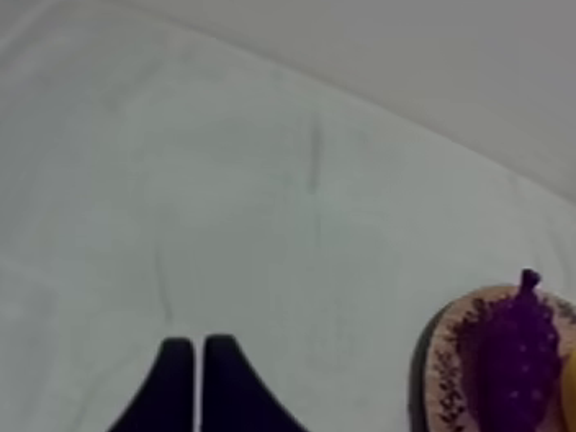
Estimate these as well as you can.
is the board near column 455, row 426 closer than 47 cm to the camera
yes
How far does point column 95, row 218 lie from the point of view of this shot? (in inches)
It's 16.1 in away.
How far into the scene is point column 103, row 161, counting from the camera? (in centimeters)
45.3 cm or so.
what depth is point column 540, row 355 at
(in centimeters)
Maybe 38.2 cm.
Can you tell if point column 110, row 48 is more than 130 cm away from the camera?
no
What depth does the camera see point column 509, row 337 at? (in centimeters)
That's 39.2 cm.
